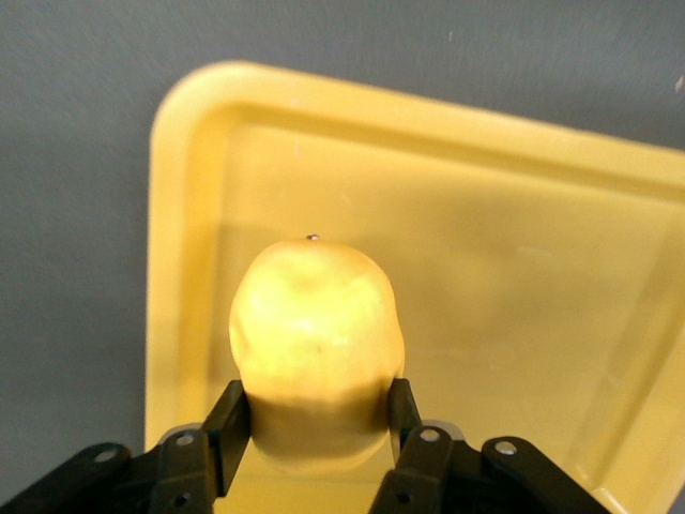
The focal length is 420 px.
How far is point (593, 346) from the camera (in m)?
0.25
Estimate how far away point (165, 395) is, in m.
0.21
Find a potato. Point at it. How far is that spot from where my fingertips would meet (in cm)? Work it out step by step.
Where the fingertips would meet: pixel (319, 418), depth ≈ 16.4 cm
Potato: pixel (316, 343), depth ≈ 12.4 cm
Ahead = object depth - fingertip depth = 12.4 - 16.4 = -4.0 cm
Right of the fingertips ≈ 0.2 cm
Down from the fingertips ≈ -3.8 cm
Distance = √(ahead² + right² + down²) = √((-4.0)² + 0.2² + (-3.8)²) = 5.5 cm
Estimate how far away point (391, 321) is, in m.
0.14
